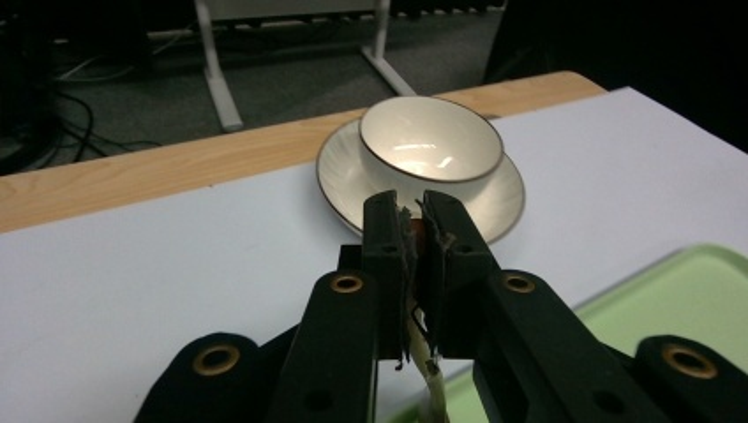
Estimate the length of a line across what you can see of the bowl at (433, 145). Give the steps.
Real size ≈ 11.1 cm
Edges: (360, 152), (503, 152)
Size in the image = 503 - 360 = 143 px
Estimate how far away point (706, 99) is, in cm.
92.0
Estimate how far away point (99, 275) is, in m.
0.27
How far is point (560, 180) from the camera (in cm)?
39.9
